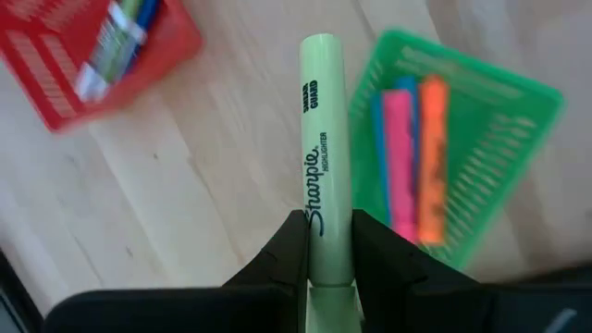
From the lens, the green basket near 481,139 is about 22 cm away.
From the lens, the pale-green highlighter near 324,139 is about 10 cm away.
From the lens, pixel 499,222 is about 24 cm away.
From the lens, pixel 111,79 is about 26 cm away.
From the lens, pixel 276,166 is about 27 cm away.
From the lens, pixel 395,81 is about 22 cm away.
